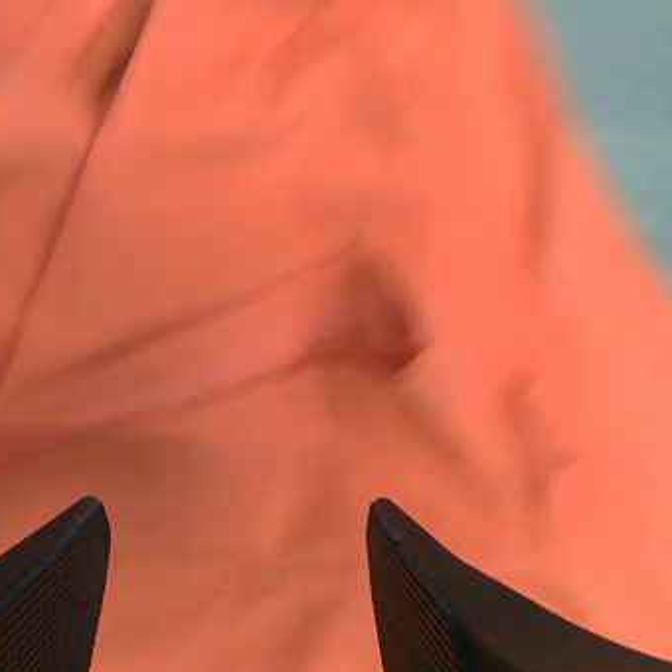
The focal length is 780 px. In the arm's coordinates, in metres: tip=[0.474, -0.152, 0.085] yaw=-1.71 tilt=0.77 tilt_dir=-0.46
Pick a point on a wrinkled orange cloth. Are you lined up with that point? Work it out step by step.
Wrinkled orange cloth: pixel (281, 234)
Where the gripper would land if it went straight down: (170, 451)
Gap right in the image ≈ 0.032 m
Gap up in the image ≈ 0.059 m
Image right, in the arm's axes = (cos(yaw), sin(yaw)) = (cos(-1.71), sin(-1.71)) = (-0.139, -0.990)
Image up, in the arm's axes = (-sin(yaw), cos(yaw)) = (0.990, -0.139)
Move = gap right · image right + gap up · image up = 0.032 · (-0.139, -0.990) + 0.059 · (0.990, -0.139) = (0.054, -0.040) m
Goal = tip + move = (0.474, -0.152) + (0.054, -0.040) = (0.528, -0.192) m
Distance to move = √(0.054² + (-0.040)²) = 0.067 m
Lined up (within 0.02 m)? 0.067 ≥ 0.02, so no
